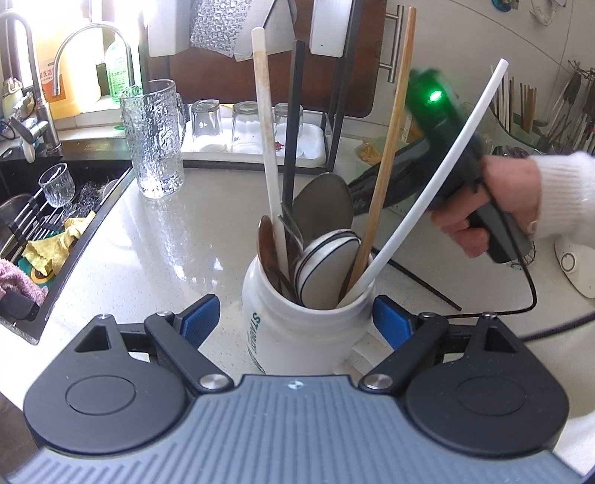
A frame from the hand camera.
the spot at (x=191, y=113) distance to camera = 0.437 m.
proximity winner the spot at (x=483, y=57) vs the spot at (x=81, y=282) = The spot at (x=81, y=282).
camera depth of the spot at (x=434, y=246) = 0.365 m.
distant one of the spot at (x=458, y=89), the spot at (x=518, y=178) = The spot at (x=458, y=89).
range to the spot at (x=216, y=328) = 0.253 m.
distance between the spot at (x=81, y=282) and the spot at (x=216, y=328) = 0.182 m.
